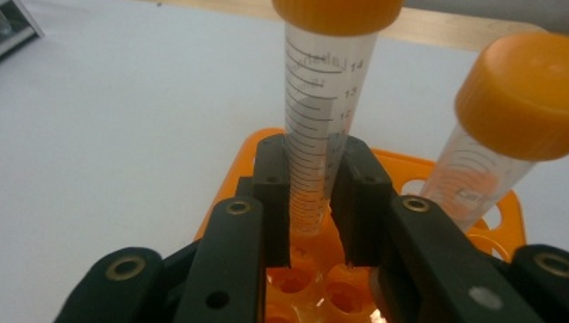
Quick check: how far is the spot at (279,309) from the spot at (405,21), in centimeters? 33.3 centimetres
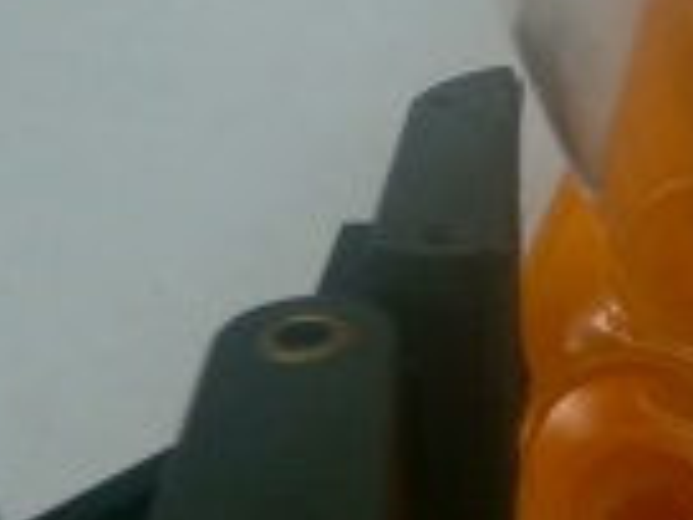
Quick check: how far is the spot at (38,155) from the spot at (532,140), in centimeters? 8.7 centimetres
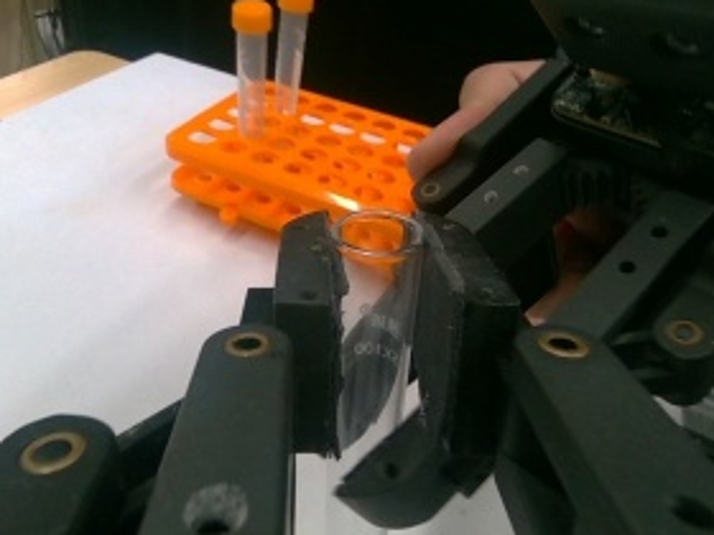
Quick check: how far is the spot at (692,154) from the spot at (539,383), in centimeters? 8.0 centimetres
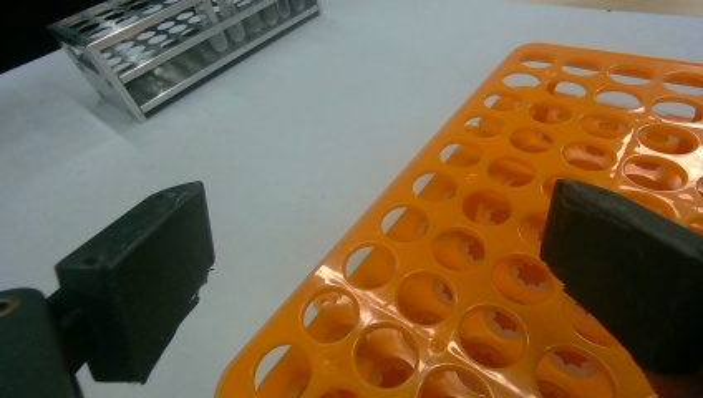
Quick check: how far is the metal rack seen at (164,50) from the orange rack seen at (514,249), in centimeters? 33.0 centimetres
